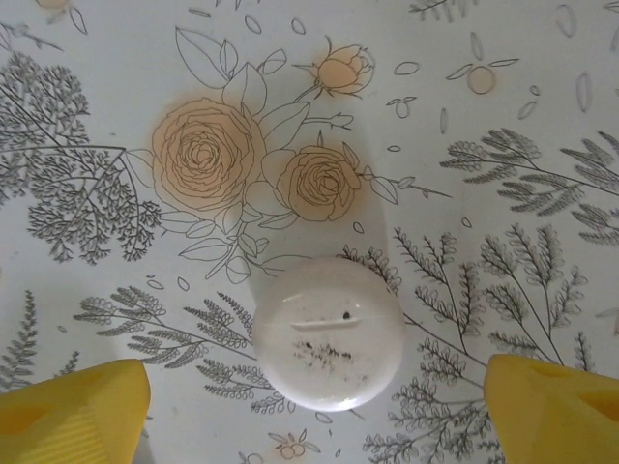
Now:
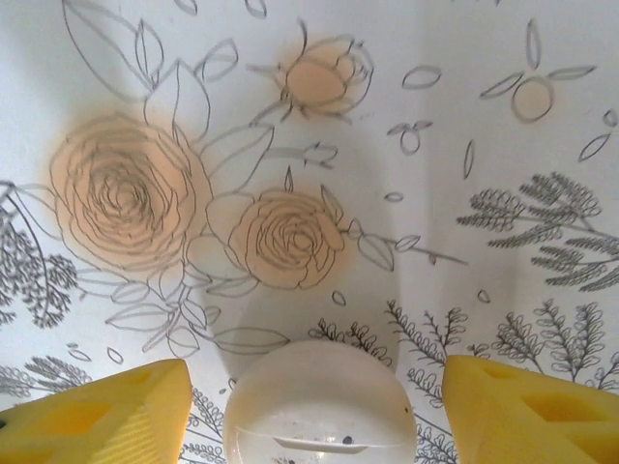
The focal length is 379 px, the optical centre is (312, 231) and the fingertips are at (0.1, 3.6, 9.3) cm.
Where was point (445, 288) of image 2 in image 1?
[437, 217]
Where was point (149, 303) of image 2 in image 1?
[214, 237]
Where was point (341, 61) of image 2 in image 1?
[354, 59]
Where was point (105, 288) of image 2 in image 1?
[182, 226]
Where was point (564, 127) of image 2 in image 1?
[505, 97]
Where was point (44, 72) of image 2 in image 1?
[158, 72]
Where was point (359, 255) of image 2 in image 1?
[372, 192]
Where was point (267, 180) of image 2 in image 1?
[305, 139]
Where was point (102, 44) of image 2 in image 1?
[198, 54]
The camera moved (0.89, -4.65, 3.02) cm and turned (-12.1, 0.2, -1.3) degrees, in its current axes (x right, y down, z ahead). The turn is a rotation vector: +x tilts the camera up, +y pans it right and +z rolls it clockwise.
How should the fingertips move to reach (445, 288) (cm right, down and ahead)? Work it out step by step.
Same point in image 1: (437, 217)
Lens distortion: small
With the camera's turn undone = (437, 217) rotated by (12.1, -0.2, 1.3) degrees = (440, 138)
Parallax in y = 138 − 288 = -150 px
Pixels from centre = 138 − 231 = -93 px
Depth = (focal length × move down − pixels from centre × move ahead) ÷ parallax = (379 × (-4.65) − (-93) × 3.02) ÷ (-150) = (-1762.35 − (-280.86)) ÷ (-150) = -1481.49 ÷ (-150) = 9.9 cm
Right of the camera = (x − centre x) × depth ÷ focal length = (445 − 312) × 9.9 ÷ 379 = 3.5 cm
Down from the camera = (y − centre y) × depth ÷ focal length = (288 − 231) × 9.9 ÷ 379 = 1.5 cm
From the fingertips = (right, down, depth) − fingertips = (3.5, 1.5, 9.9) − (0.1, 3.6, 9.3) = (3.4, -2.1, 0.6) cm
If I closed now, would that point be between the fingertips? maybe
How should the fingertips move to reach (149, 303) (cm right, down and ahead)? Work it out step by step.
Same point in image 1: (214, 237)
Lens distortion: small
With the camera's turn undone = (214, 237) rotated by (12.1, -0.2, 1.3) degrees = (211, 154)
Parallax in y = 154 − 303 = -149 px
Pixels from centre = 154 − 231 = -77 px
Depth = (focal length × move down − pixels from centre × move ahead) ÷ parallax = (379 × (-4.65) − (-77) × 3.02) ÷ (-149) = (-1762.35 − (-232.54)) ÷ (-149) = -1529.81 ÷ (-149) = 10.3 cm
Right of the camera = (x − centre x) × depth ÷ focal length = (149 − 312) × 10.3 ÷ 379 = -4.4 cm
Down from the camera = (y − centre y) × depth ÷ focal length = (303 − 231) × 10.3 ÷ 379 = 2.0 cm
From the fingertips = (right, down, depth) − fingertips = (-4.4, 2.0, 10.3) − (0.1, 3.6, 9.3) = (-4.5, -1.6, 1.0) cm
If I closed now, would that point be between the fingertips? no
